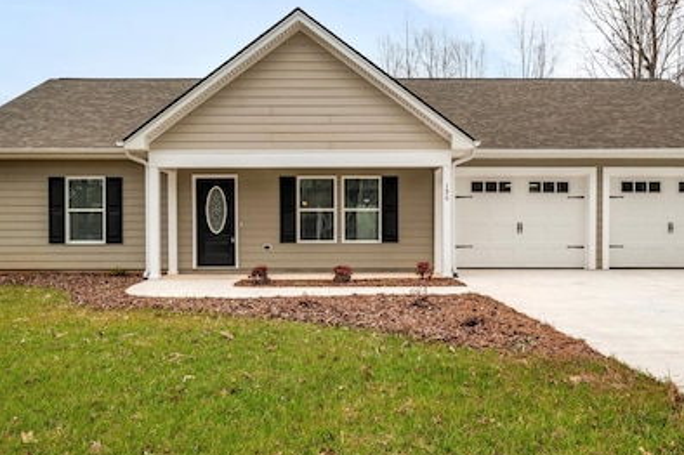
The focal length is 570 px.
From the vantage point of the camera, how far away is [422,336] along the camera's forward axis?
20.0 ft

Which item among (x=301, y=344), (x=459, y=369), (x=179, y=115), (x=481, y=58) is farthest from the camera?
(x=481, y=58)

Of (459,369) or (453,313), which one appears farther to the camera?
(453,313)

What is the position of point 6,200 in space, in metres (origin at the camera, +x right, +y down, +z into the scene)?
(-7.73, -0.61, 13.45)

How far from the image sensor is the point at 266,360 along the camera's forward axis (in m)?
5.09

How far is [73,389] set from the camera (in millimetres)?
4312

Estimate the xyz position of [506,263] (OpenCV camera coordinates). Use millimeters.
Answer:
(4115, 894, 14194)

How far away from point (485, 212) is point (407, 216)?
2169 millimetres

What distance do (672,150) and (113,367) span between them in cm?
1329

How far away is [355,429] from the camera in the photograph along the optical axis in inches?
138

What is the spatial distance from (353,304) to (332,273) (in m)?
4.63

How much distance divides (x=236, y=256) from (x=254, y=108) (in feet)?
11.5

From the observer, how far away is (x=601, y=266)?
551 inches

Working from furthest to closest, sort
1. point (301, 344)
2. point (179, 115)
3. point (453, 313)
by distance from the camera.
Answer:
point (179, 115), point (453, 313), point (301, 344)

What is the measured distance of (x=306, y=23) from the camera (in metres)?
11.7

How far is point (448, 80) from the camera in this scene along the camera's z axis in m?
17.6

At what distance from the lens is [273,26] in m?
11.6

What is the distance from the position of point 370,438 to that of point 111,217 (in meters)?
11.5

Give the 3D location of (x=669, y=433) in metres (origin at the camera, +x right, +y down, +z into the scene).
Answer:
(2.00, 1.25, 3.41)

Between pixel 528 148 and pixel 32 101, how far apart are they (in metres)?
12.6

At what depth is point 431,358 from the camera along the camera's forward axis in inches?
199

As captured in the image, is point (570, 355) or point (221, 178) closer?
point (570, 355)

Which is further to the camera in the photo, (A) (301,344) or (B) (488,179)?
(B) (488,179)
